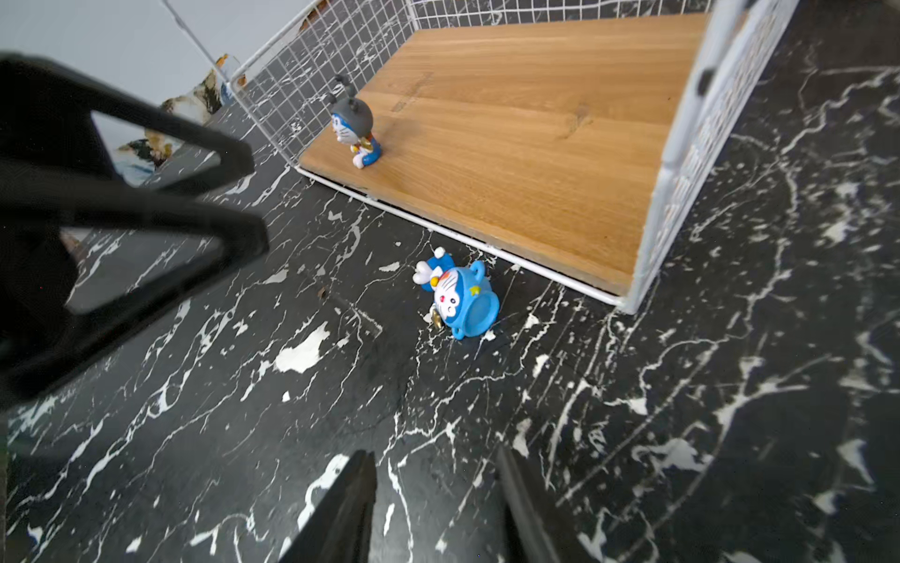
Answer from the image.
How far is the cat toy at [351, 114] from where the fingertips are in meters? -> The straight-line distance between the gripper tips and the cat toy at [351, 114] is 0.205 meters.
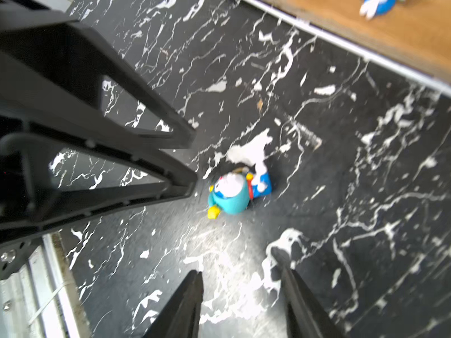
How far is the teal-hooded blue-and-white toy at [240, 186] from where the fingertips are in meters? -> The straight-line distance between the gripper tips and the teal-hooded blue-and-white toy at [240, 186] is 0.057 meters.
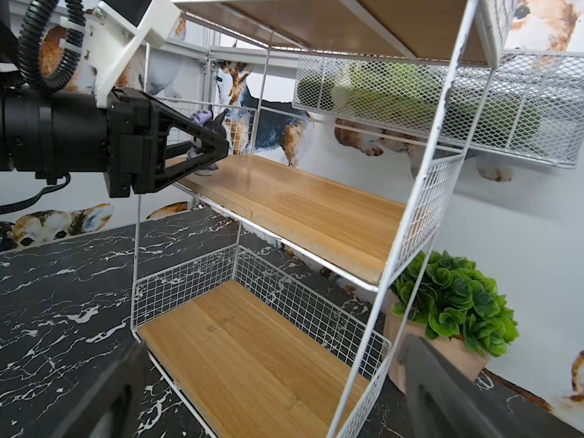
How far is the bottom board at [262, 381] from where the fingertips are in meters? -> The straight-line distance between the gripper tips and the bottom board at [262, 381] is 0.334 meters.
